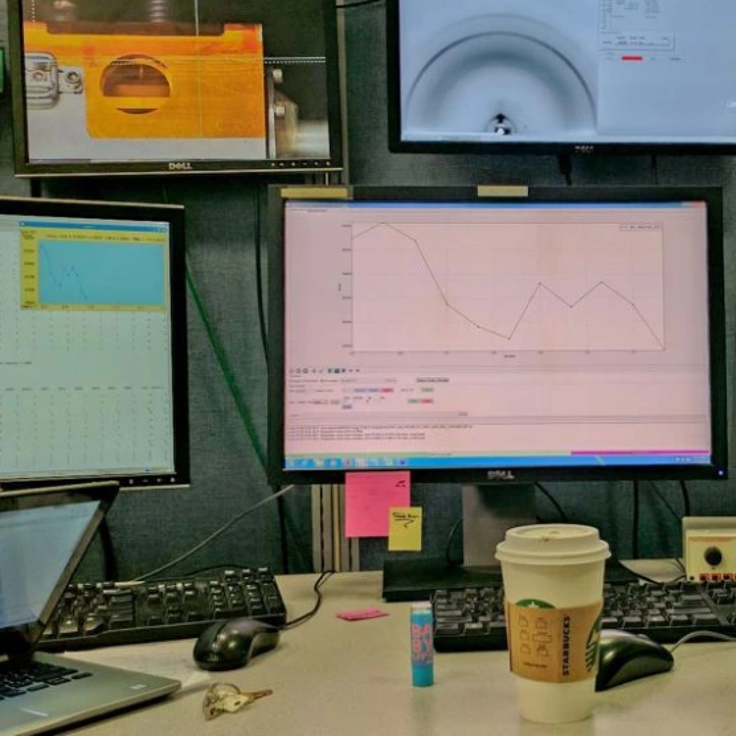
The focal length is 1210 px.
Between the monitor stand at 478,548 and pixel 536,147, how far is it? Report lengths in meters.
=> ~0.50 m
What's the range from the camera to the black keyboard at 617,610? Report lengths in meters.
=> ~1.19 m
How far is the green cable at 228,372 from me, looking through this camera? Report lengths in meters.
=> ~1.53 m
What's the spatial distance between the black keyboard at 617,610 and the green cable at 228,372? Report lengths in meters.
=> ~0.62 m
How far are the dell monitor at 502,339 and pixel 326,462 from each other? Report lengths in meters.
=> ~0.25 m
